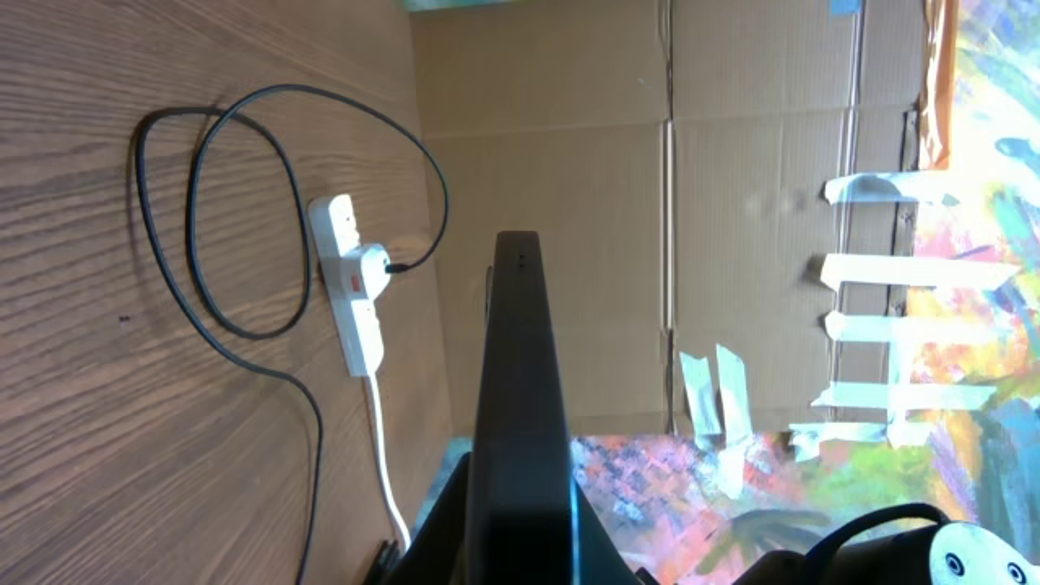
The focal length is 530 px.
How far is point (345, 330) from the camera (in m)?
0.583
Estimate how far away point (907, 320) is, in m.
0.964
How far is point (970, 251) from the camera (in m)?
0.919
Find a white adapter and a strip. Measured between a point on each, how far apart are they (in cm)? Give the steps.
White adapter: pixel (355, 260), depth ≈ 53.6 cm
Strip: pixel (865, 187), depth ≈ 90.6 cm
Offset across the image ≈ 77.9 cm
Depth offset = 90.6 - 53.6 = 37.0 cm
Distance = √(offset across the image² + depth offset²) = √(77.9² + 37.0²) = 86.2 cm
